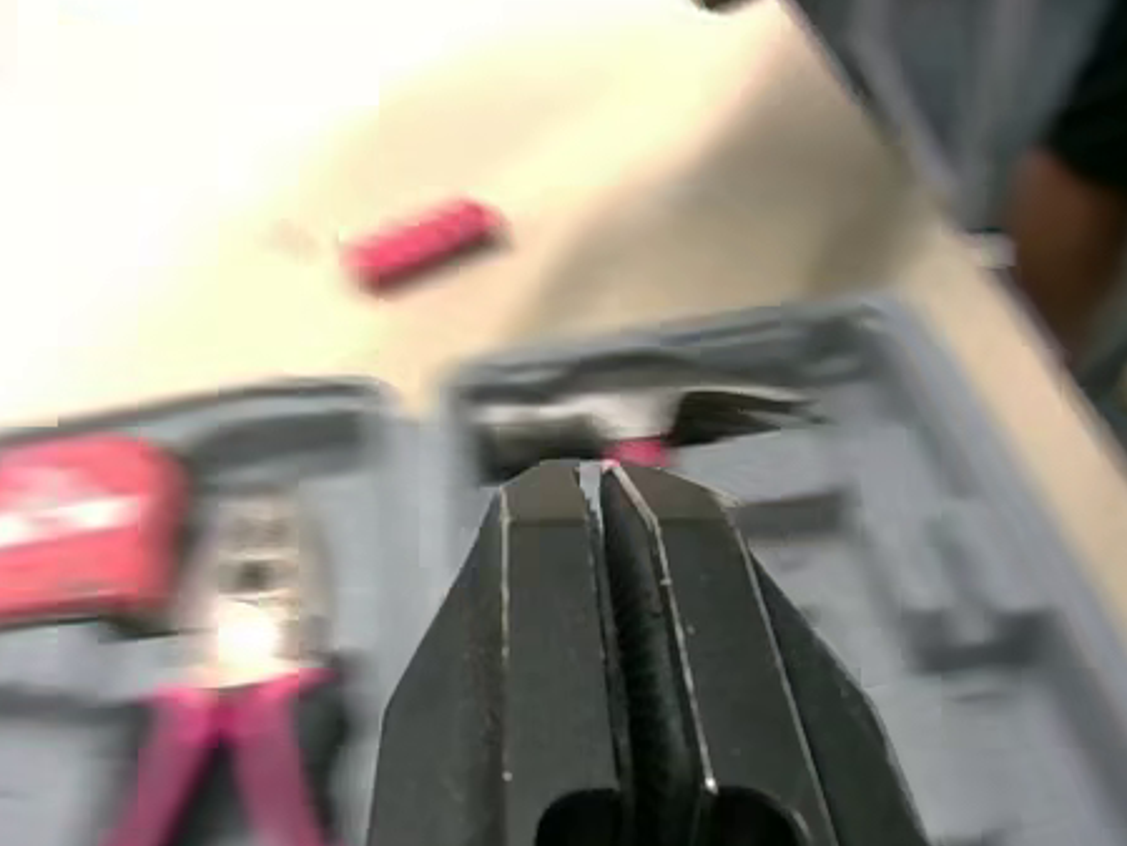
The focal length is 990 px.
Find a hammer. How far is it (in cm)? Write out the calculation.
Location: (636, 410)
Endpoints: (475, 422), (801, 402)
Apparent span = sqrt((801 - 475)^2 + (422 - 402)^2) = 327 px
True span ≈ 7.8 cm
Depth = focal length * true span / apparent span = 990 * 7.8 / 327 = 23.6 cm
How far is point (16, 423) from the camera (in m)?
0.305
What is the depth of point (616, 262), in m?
0.313
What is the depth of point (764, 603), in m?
0.069
